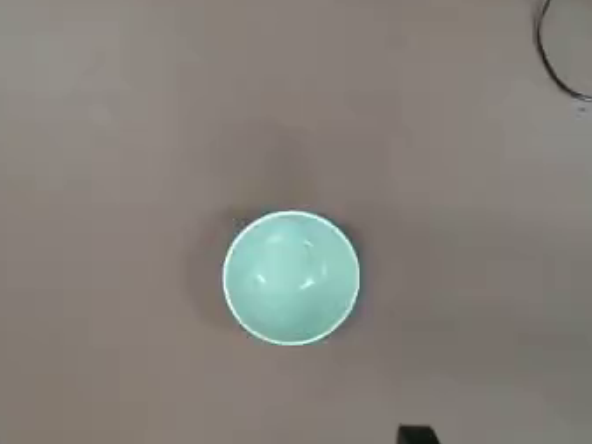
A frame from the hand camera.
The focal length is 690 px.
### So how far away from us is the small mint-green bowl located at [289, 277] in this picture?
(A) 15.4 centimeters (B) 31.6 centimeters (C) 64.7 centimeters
(C)

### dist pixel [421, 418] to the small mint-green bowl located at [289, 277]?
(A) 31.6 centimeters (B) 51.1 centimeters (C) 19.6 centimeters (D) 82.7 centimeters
(C)

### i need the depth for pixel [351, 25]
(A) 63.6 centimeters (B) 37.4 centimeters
(A)

